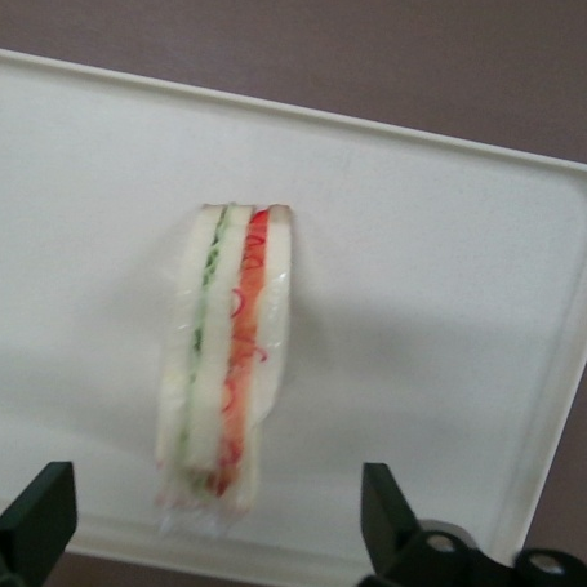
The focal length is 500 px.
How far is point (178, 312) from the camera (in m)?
0.214
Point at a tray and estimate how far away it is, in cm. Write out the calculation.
Position in the image: (0, 253)
Opposite edges: (172, 569), (263, 100)
Size in pixels = sqrt((263 - 172)**2 + (569 - 100)**2) = 478 px
Real size ~ 27.4 cm
Depth = focal length * real size / size in pixels = 500 * 27.4 / 478 = 28.7 cm
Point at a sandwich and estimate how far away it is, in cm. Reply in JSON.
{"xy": [226, 355], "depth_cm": 21.3}
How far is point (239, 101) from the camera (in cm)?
24.6
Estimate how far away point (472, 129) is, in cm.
24.9
